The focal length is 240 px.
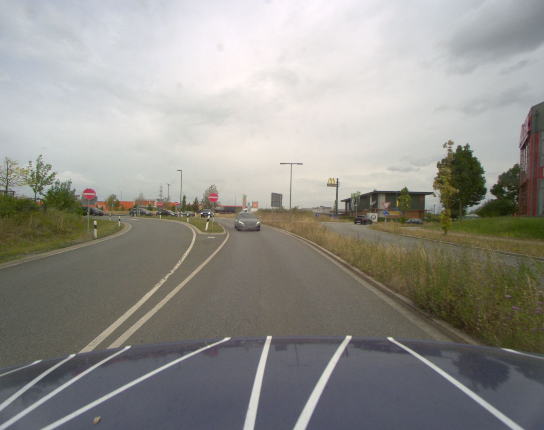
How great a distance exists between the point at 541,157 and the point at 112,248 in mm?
35830

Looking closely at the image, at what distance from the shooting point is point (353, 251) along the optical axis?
26.7ft

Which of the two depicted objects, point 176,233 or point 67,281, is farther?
point 176,233

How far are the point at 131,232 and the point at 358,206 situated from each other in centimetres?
7190

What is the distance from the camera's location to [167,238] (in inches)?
573

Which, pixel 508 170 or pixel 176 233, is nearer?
pixel 176 233

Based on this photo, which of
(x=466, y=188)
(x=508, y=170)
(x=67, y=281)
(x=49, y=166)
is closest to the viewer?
(x=67, y=281)

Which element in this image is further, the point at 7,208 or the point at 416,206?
the point at 416,206

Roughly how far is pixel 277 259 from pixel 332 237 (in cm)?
661

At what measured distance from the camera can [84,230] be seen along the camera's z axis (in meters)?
18.7

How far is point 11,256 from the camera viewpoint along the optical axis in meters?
9.24

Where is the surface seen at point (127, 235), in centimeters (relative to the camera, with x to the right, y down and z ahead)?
(-1006, 147, 1625)

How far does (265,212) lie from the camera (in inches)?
1718

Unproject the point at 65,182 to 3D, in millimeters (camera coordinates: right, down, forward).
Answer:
(-24010, -3721, 27164)

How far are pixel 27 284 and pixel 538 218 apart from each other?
30778 mm

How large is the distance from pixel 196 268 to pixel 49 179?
1180 inches

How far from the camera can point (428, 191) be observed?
68925 mm

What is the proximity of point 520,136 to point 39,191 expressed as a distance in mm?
55259

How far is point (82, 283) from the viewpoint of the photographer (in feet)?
19.2

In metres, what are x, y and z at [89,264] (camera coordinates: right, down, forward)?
(-6.26, 1.70, 7.98)

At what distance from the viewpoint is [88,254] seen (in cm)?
989

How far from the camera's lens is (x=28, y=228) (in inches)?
550

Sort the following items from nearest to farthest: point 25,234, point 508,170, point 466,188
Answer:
point 25,234, point 466,188, point 508,170
